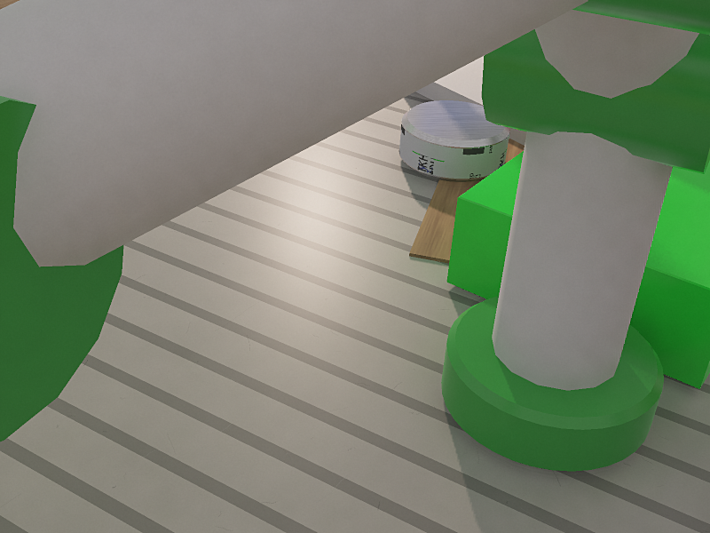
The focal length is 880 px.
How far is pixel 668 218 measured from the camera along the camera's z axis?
511mm

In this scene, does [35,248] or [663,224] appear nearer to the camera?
[35,248]

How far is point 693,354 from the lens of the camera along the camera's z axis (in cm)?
47.2

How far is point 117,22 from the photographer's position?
0.197m

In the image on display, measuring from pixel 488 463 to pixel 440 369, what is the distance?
0.236 ft

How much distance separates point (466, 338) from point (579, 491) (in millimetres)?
93

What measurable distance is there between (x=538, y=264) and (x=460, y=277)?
0.151 m

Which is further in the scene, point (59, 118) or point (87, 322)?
point (87, 322)

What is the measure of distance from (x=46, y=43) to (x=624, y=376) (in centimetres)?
32.9

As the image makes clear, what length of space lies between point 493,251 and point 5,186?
0.367m

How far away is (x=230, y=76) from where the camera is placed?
0.664 feet

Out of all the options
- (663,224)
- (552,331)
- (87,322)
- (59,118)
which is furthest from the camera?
(663,224)

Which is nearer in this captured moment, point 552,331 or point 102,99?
point 102,99

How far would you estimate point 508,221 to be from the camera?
19.97 inches

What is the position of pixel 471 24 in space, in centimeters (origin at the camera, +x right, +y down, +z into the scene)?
(3.0, -6.2, 22.3)

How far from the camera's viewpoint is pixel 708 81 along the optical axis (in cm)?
31.6

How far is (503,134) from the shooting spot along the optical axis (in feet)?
2.201

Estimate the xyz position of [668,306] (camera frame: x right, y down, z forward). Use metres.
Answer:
(0.168, 0.021, 0.468)

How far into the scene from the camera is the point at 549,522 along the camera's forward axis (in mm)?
398

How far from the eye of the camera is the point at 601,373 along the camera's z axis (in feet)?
1.388

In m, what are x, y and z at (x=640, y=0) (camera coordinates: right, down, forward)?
(0.077, -0.072, 0.237)

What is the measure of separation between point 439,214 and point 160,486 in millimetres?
304

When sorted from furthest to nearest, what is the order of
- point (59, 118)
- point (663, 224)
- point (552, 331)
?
point (663, 224) → point (552, 331) → point (59, 118)
